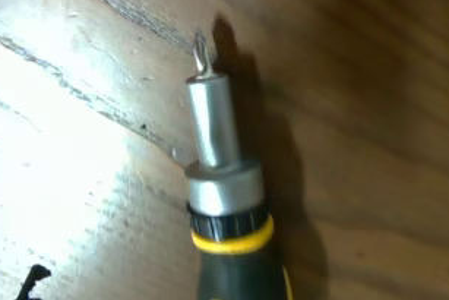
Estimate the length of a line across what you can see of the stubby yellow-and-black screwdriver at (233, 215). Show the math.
Actual size ≈ 2.2 cm
Endpoints: (191, 224), (266, 209)
Size in pixels = √((266 − 191)² + (224 − 209)²) = 76 px
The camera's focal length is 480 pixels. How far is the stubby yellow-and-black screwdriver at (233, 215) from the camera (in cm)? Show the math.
Distance from the camera = focal length × actual size ÷ size in pixels = 480 × 2.2 ÷ 76 = 13.9 cm
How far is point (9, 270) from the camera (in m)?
0.172
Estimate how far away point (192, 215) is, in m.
0.137
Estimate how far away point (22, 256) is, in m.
0.169
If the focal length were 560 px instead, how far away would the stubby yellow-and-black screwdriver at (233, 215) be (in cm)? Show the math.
Distance from the camera = focal length × actual size ÷ size in pixels = 560 × 2.2 ÷ 76 = 16.2 cm
